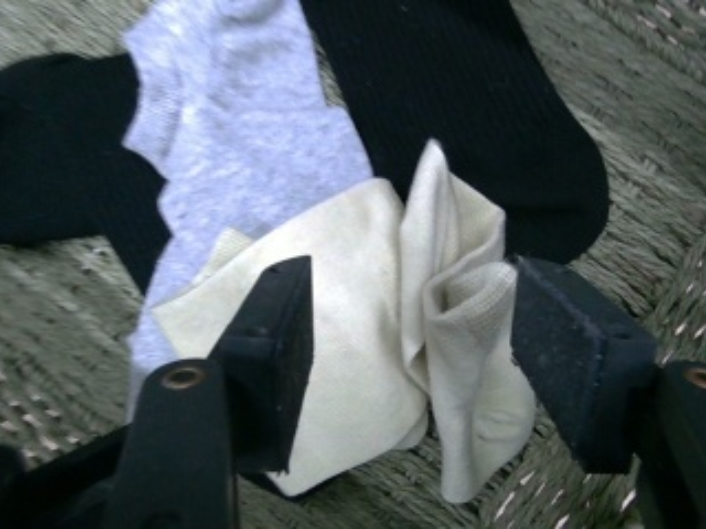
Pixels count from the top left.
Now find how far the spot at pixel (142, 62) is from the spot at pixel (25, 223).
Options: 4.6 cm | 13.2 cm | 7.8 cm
7.8 cm
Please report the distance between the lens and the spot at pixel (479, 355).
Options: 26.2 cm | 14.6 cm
14.6 cm
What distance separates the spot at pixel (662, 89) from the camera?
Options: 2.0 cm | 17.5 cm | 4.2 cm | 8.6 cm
17.5 cm
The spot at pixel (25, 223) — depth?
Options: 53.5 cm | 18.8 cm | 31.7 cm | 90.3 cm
18.8 cm
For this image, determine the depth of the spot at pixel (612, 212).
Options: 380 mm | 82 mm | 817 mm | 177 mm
177 mm
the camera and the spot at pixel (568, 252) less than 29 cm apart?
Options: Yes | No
Yes
